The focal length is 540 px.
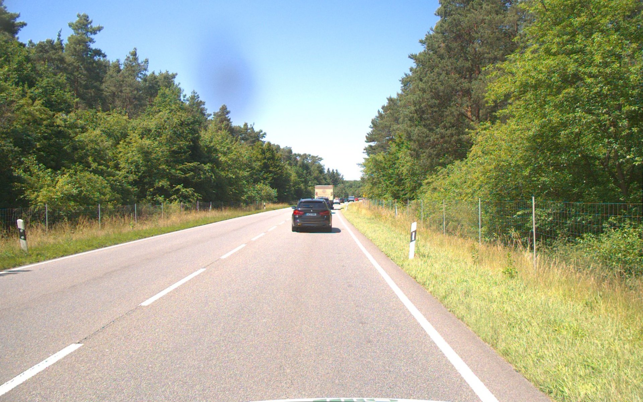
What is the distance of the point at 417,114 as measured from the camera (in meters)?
42.5

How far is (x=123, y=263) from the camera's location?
41.0 feet

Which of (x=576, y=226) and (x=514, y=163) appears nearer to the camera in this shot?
(x=576, y=226)

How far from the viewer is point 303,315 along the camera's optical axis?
708 cm

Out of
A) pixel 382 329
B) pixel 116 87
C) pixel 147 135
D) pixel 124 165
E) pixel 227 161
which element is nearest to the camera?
pixel 382 329

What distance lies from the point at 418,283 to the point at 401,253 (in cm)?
406

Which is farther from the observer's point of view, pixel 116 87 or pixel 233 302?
pixel 116 87

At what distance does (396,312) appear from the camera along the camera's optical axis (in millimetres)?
7420

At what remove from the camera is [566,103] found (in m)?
15.0

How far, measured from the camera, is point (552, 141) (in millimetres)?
19307

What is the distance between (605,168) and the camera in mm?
18120

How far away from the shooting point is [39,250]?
46.3ft

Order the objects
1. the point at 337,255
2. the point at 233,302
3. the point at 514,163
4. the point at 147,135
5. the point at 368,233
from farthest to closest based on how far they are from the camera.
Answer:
the point at 147,135 > the point at 368,233 > the point at 514,163 > the point at 337,255 > the point at 233,302

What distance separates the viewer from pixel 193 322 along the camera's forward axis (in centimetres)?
670

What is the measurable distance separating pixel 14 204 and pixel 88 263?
61.8ft

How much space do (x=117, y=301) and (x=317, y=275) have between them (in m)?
4.10

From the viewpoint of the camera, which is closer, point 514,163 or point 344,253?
point 344,253

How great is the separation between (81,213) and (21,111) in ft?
20.3

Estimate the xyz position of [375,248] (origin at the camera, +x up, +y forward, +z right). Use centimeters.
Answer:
(-151, 1701, 153)

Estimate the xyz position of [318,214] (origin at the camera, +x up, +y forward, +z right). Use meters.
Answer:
(-0.70, 23.52, -0.37)

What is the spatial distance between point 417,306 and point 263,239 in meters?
12.8

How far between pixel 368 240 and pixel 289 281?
1022 centimetres

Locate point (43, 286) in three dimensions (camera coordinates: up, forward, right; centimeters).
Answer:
(-145, 928, -487)
